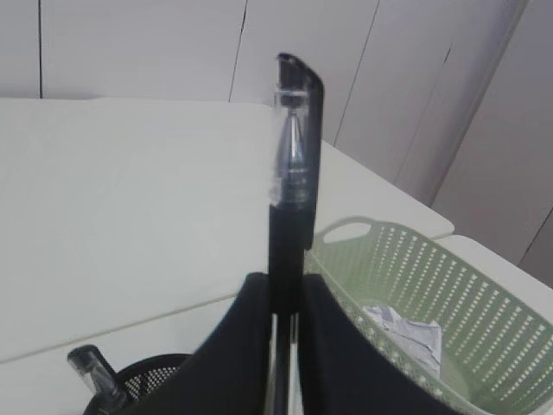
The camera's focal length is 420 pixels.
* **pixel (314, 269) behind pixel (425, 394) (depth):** 29.6 centimeters
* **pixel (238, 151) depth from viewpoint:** 78.3 centimeters
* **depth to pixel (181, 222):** 53.6 centimeters
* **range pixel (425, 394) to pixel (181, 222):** 49.1 centimeters
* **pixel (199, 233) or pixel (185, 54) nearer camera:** pixel (199, 233)
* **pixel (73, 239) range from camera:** 46.1 centimeters
